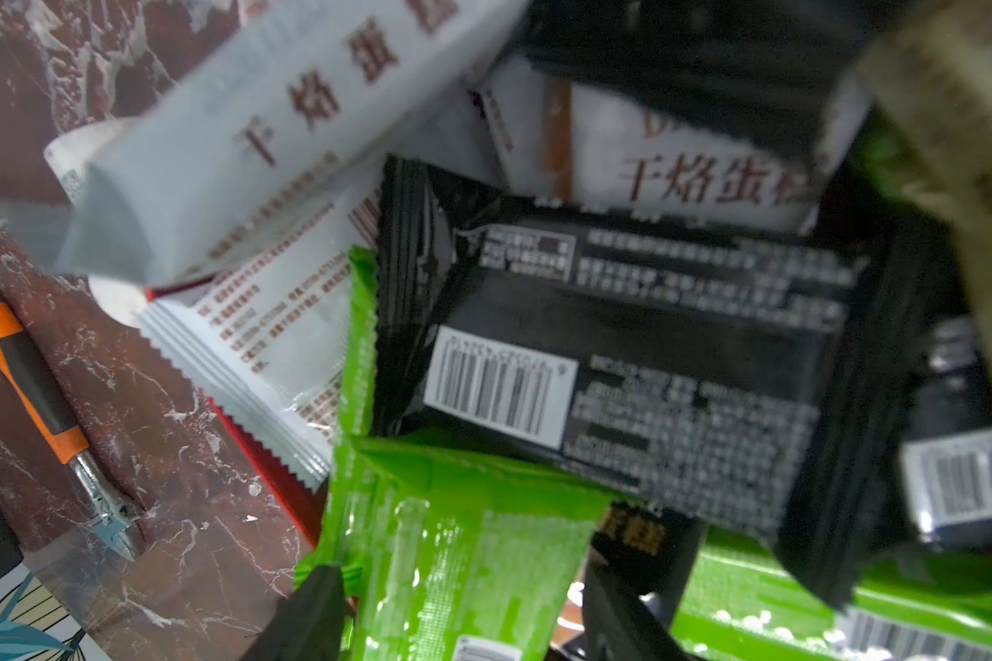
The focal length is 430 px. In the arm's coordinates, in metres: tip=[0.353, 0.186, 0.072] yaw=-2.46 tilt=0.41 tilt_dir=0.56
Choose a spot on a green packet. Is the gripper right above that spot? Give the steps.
Green packet: pixel (441, 561)
Where the gripper would land: (463, 586)
Error right in the image ~ -0.002 m
Error up in the image ~ 0.013 m
Image right, in the arm's axes = (cos(yaw), sin(yaw)) = (cos(-2.46), sin(-2.46)) = (-0.777, -0.630)
Image up, in the arm's axes = (-sin(yaw), cos(yaw)) = (0.630, -0.777)
Move = error right * image right + error up * image up = -0.002 * (-0.777, -0.630) + 0.013 * (0.630, -0.777) = (0.010, -0.009) m
Target = tip + move = (0.353, 0.186) + (0.010, -0.009) = (0.363, 0.177) m
Distance to move = sqrt(0.010**2 + (-0.009)**2) = 0.013 m
Lined up (within 0.02 m)? 0.013 < 0.02, so yes
